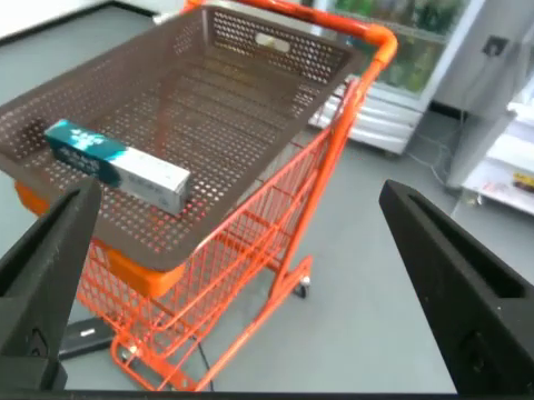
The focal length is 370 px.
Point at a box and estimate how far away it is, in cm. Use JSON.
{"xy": [126, 168], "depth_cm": 46.3}
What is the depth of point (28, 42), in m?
2.64
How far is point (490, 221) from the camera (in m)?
1.57
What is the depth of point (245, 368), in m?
1.16
